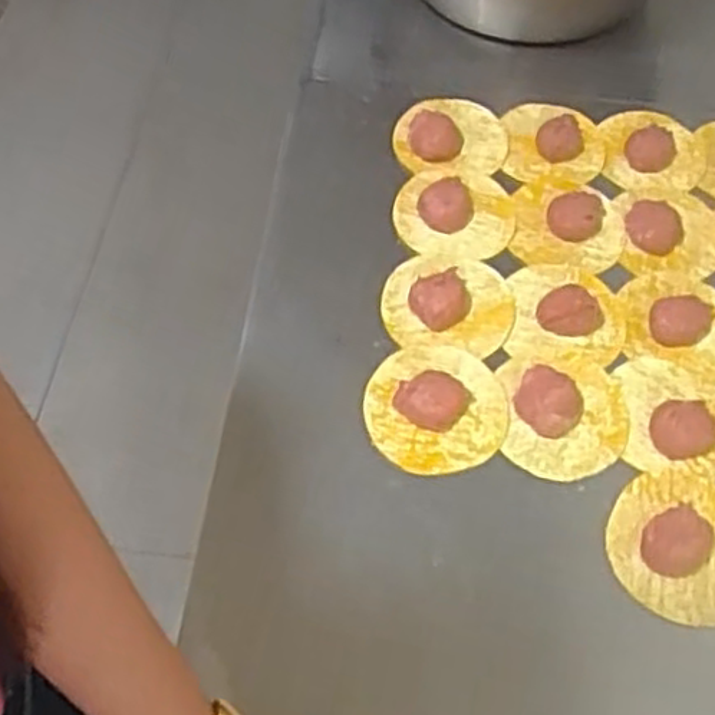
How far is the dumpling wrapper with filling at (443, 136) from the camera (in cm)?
68.2
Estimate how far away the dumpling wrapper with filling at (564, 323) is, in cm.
58.7
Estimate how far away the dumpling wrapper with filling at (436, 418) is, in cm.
54.3
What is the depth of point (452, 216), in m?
0.62
